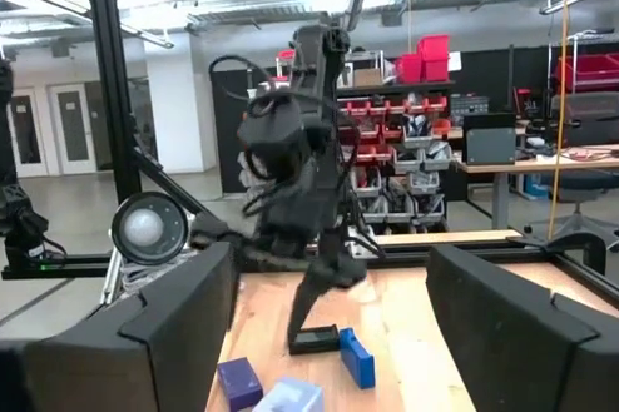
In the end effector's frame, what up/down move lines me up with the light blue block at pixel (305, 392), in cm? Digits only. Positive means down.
25.0

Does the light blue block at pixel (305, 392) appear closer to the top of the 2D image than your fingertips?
no

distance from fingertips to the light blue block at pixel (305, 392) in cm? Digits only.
31.0

